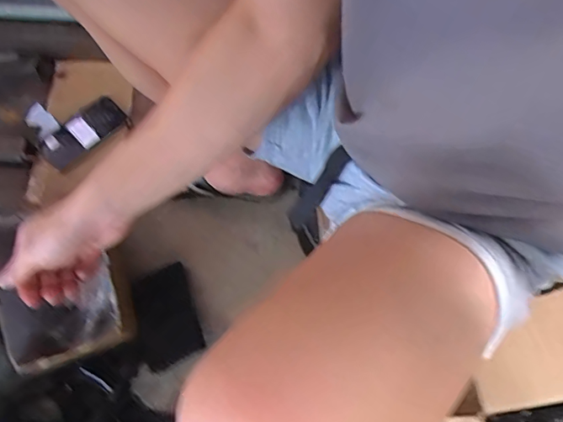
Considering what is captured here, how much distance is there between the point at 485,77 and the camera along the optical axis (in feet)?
0.975

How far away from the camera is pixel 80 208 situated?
0.419 metres

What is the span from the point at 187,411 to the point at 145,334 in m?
0.431

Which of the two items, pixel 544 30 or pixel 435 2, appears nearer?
pixel 544 30

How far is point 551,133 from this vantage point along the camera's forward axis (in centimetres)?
28.5

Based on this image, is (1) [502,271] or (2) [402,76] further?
(1) [502,271]

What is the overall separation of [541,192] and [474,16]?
0.136 m

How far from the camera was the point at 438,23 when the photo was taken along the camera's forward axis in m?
0.296

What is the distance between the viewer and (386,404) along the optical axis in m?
0.269

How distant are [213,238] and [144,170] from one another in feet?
1.014

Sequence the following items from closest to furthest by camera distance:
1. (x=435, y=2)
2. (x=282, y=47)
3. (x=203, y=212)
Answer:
(x=435, y=2)
(x=282, y=47)
(x=203, y=212)

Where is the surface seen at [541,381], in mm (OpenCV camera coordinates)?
(296, 194, 558)

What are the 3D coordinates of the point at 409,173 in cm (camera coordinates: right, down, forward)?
(10.2, -3.0, 39.0)

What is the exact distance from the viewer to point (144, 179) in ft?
1.425

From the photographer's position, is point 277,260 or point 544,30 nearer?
point 544,30

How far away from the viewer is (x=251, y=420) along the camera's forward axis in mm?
263

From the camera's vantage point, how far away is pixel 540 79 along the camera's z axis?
273 millimetres

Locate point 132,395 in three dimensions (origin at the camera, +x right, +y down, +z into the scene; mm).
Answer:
(-203, 252, 649)

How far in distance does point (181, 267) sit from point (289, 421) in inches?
18.51

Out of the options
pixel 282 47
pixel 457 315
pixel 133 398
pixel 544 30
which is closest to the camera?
pixel 544 30

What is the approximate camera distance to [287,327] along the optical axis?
29.3 cm

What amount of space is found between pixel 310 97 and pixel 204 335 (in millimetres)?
397

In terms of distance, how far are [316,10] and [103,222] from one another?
26.0 cm
